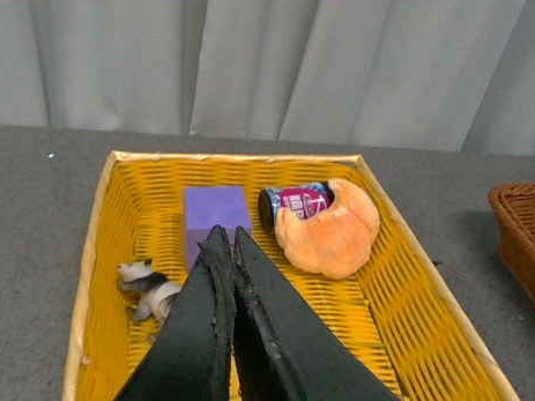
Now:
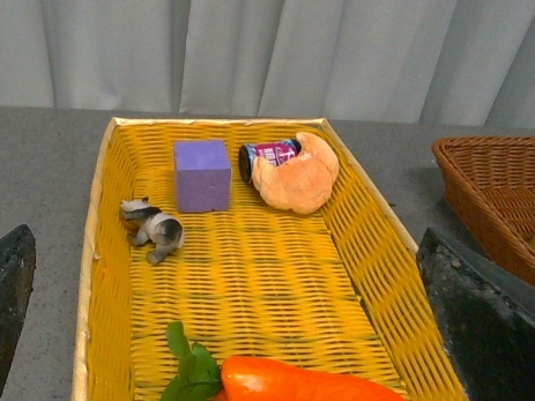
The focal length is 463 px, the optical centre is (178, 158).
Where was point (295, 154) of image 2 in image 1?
[326, 204]
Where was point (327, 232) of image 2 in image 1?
[364, 303]
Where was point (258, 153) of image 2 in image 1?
[282, 201]
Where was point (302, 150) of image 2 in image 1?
[335, 201]
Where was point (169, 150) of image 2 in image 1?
[177, 190]
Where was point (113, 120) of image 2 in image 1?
[113, 154]
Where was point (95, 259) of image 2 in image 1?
[83, 365]
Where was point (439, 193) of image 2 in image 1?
[492, 247]
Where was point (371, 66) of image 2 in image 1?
[411, 88]
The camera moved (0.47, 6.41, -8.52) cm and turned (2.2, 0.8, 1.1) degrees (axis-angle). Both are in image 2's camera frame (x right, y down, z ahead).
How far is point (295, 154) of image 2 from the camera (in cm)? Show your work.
Same point in image 1: (326, 204)
Lens distortion: small
Corrected for the turn = (326, 204) rotated by (-2.2, -0.8, -1.1) degrees = (321, 219)
Disparity in y = 219 - 154 = 65 px
Pixels from centre = 219 - 158 = 61 px
Depth = (focal length · move down - pixels from centre · move ahead) / disparity = (463 · 6.41 - 61 · (-8.52)) / 65 = (2967.83 - (-519.72)) / 65 = 3487.55 / 65 = 53.7 cm
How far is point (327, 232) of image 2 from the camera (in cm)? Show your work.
Same point in image 1: (364, 303)
Lens distortion: small
Corrected for the turn = (364, 303) rotated by (-2.2, -0.8, -1.1) degrees = (362, 318)
Disparity in y = 318 - 232 = 86 px
Pixels from centre = 318 - 158 = 160 px
Depth = (focal length · move down - pixels from centre · move ahead) / disparity = (463 · 6.41 - 160 · (-8.52)) / 86 = (2967.83 - (-1363.2)) / 86 = 4331.03 / 86 = 50.4 cm
